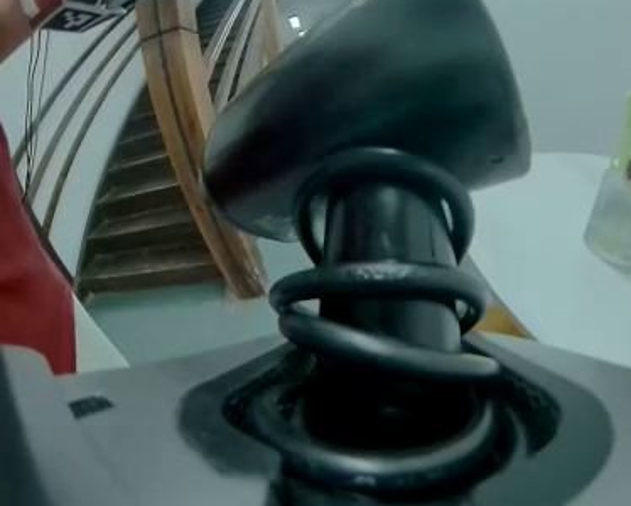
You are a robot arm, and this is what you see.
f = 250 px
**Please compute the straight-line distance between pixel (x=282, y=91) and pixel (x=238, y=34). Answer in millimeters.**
Approximately 1776 millimeters.

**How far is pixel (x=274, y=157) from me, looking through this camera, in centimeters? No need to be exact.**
Somewhere near 10 centimeters.

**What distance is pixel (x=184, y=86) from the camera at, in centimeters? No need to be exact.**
Approximately 71 centimeters.

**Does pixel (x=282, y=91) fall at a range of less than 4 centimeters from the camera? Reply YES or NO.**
NO

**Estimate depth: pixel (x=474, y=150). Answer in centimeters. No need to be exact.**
Maybe 7 centimeters.

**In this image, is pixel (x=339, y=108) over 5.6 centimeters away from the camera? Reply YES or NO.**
YES

